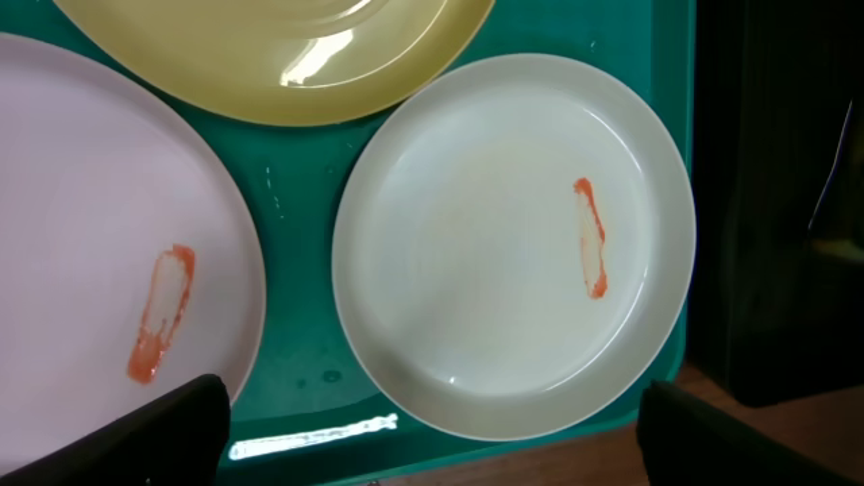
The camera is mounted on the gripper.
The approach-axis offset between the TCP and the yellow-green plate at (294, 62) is 13 cm.
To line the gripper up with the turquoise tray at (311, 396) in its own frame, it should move 6 cm left and 9 cm down.
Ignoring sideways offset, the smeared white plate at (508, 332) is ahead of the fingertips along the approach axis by 12 cm.
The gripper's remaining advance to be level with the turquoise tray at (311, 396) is 9 cm.
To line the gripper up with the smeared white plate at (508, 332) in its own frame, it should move 4 cm right and 7 cm down.
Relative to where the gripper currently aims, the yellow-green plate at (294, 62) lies 6 cm left and 6 cm up.
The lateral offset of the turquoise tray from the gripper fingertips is 6 cm left.
